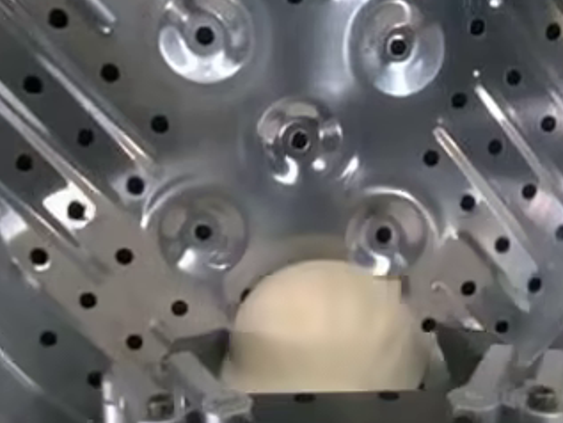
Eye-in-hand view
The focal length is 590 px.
Looking at this photo, what's the depth of the spot at (414, 155)? A rough figure will do. Reply in plain English.
Its depth is about 23 centimetres.
What's the z-distance of the spot at (487, 73) from the camera? A rough figure will do. Reply in plain English.
Looks like 22 centimetres.
What's the depth to the spot at (471, 203)? A rough figure will do. Reply in plain English.
Looks like 23 centimetres.
How far does the spot at (414, 32) lie from the point of view of this shot? A rough figure will do. Reply in plain English.
Close to 22 centimetres.
is the spot at (272, 374) further away than 10 centimetres from cam
Yes or no?
yes
Compute the depth of the spot at (254, 160) in camera coordinates. A rough figure will do. Reply in plain English.
Close to 22 centimetres.
